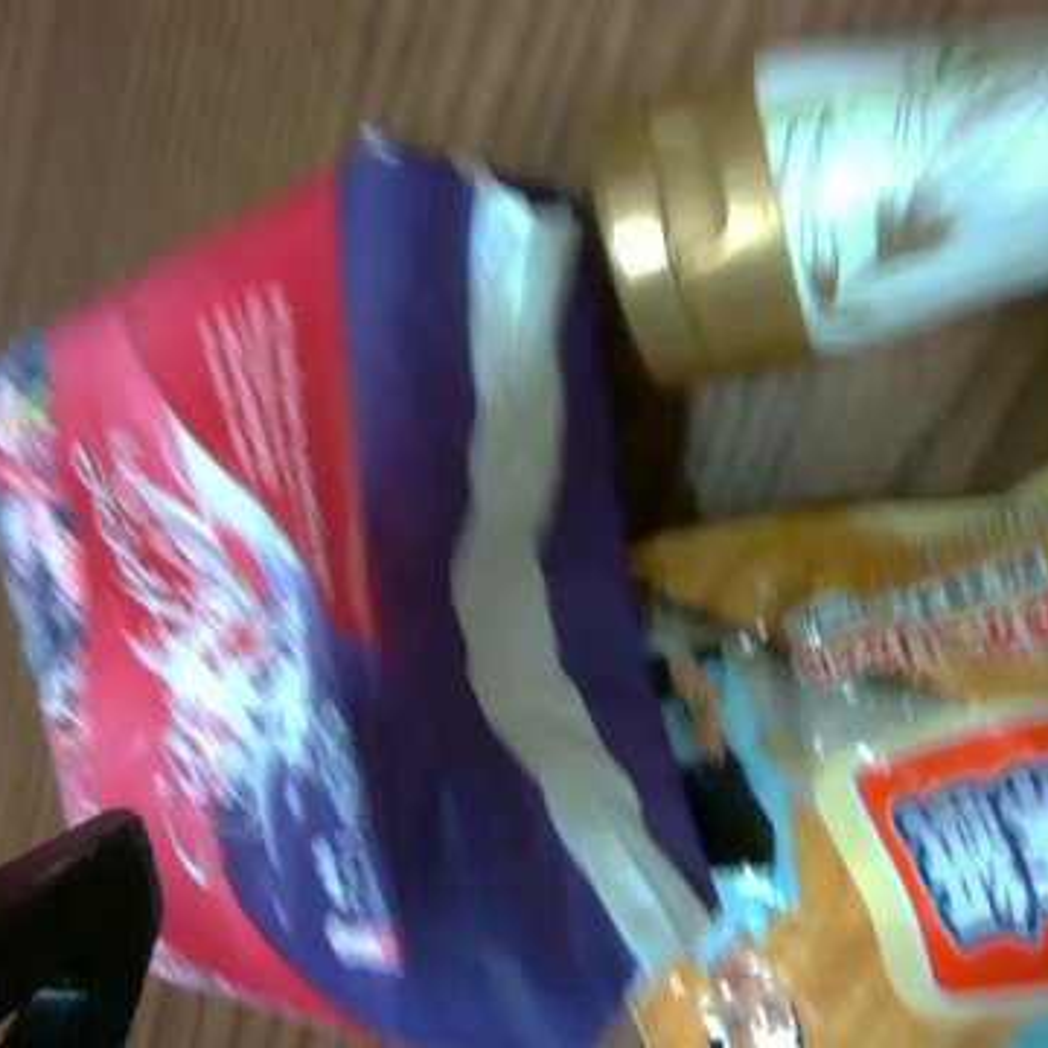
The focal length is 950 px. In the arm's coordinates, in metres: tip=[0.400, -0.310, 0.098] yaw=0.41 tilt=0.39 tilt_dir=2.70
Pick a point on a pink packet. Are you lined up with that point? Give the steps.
Pink packet: pixel (240, 671)
Where the gripper would land: (715, 667)
Gap right in the image ≈ -0.067 m
Gap up in the image ≈ 0.005 m
Image right, in the arm's axes = (cos(yaw), sin(yaw)) = (cos(0.41), sin(0.41)) = (0.917, 0.399)
Image up, in the arm's axes = (-sin(yaw), cos(yaw)) = (-0.399, 0.917)
Move = gap right × image right + gap up × image up = -0.067 × (0.917, 0.399) + 0.005 × (-0.399, 0.917) = (-0.063, -0.022) m
New position = tip + move = (0.400, -0.310) + (-0.063, -0.022) = (0.337, -0.332) m
Length of the move = √((-0.063)² + (-0.022)²) = 0.067 m
Lined up (within 0.02 m)? 0.067 ≥ 0.02, so no
